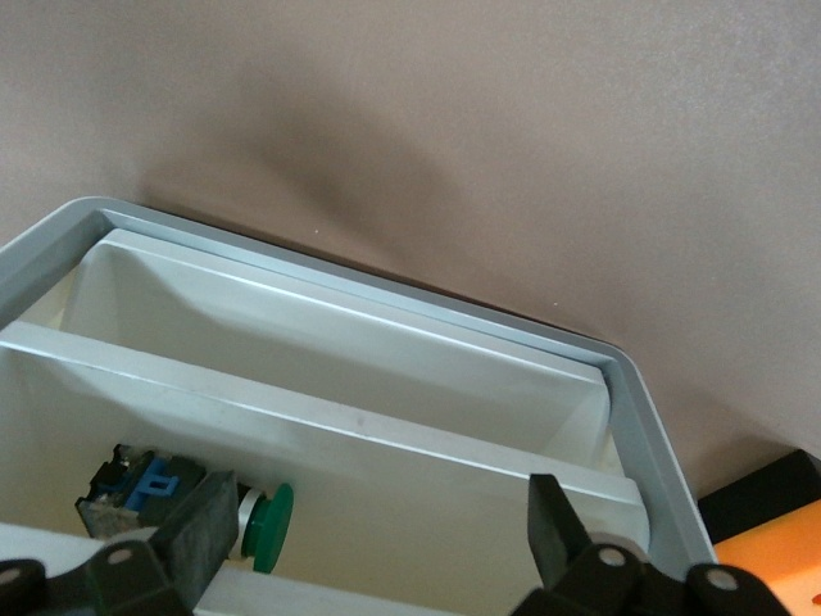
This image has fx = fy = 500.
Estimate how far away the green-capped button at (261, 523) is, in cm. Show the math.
Actual size ≈ 1.7 cm
Opposite edges: (248, 519), (286, 532)
Size in the image = sqrt((286 - 248)^2 + (532 - 519)^2) = 40 px
Depth = focal length * actual size / size in the image = 500 * 1.7 / 40 = 21.2 cm
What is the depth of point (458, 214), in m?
0.230
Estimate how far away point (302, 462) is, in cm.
20.1
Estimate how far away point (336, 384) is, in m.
0.272
